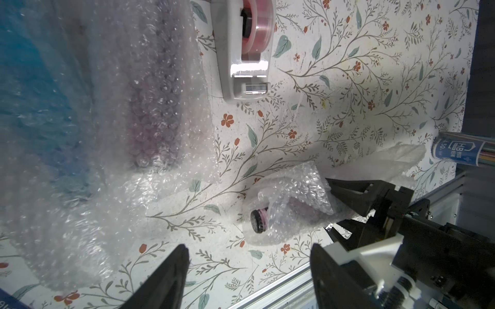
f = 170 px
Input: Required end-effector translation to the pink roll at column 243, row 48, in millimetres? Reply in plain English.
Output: 4 mm left, 98 mm up and 140 mm forward in the gripper frame.
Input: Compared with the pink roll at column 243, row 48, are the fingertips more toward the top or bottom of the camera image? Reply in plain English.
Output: The fingertips are nearer the bottom of the camera image than the pink roll at column 243, row 48.
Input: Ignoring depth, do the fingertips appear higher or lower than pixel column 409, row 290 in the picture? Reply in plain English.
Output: In the picture, the fingertips appear higher than pixel column 409, row 290.
